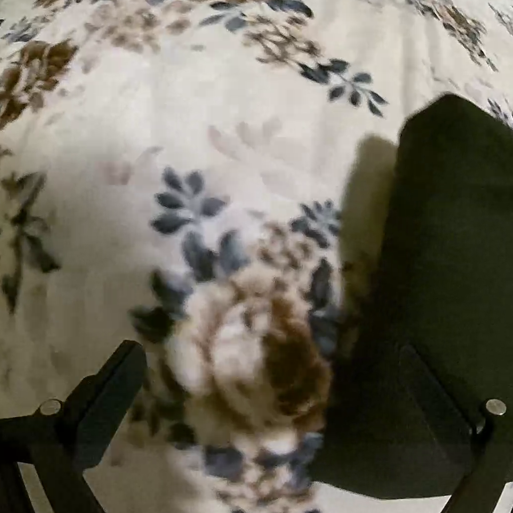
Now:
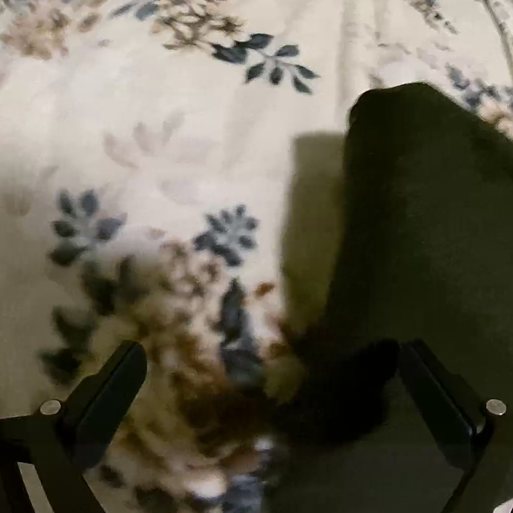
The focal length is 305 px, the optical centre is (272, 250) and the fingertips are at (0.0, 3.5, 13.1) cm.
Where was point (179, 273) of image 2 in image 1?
[278, 248]
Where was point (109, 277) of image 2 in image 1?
[211, 248]
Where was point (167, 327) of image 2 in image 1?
[263, 294]
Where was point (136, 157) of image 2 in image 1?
[238, 149]
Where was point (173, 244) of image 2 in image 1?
[273, 224]
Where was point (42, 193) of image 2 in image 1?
[144, 168]
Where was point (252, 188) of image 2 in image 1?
[338, 187]
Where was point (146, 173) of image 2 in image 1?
[248, 164]
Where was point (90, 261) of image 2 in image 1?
[193, 232]
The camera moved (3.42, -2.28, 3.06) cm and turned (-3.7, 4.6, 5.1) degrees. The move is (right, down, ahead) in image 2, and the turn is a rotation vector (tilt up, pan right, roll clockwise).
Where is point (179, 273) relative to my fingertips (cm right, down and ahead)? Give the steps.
Match in image 1: (278, 248)
Lens distortion: small
With the camera's turn undone = (278, 248) rotated by (3.7, -4.6, -5.1) degrees = (252, 229)
Shift in x = 252 - 179 = 73 px
Pixels from centre = 252 - 272 = -20 px
Depth = (focal length * move right - pixels from centre * move ahead) / shift = (305 * 3.42 - (-20) * 3.06) / 73 = (1043.1 - (-61.2)) / 73 = 1104.3 / 73 = 15.1 cm
Right of the camera ~ -4.8 cm
Down from the camera ~ 1.2 cm
Offset = (right, down, depth) - fingertips = (-4.8, 1.2, 15.1) - (0.0, 3.5, 13.1) = (-4.8, -2.3, 2.0) cm
Would closing now pinch that exact spot? no
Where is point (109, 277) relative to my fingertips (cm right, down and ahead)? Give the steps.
Match in image 1: (211, 248)
Lens distortion: too large to triangulate
Depth ~ 13.8 cm
Right of the camera ~ -8.2 cm
Down from the camera ~ 1.4 cm
Offset = (right, down, depth) - fingertips = (-8.2, 1.4, 13.8) - (0.0, 3.5, 13.1) = (-8.2, -2.1, 0.7) cm
Would closing now pinch that exact spot? no
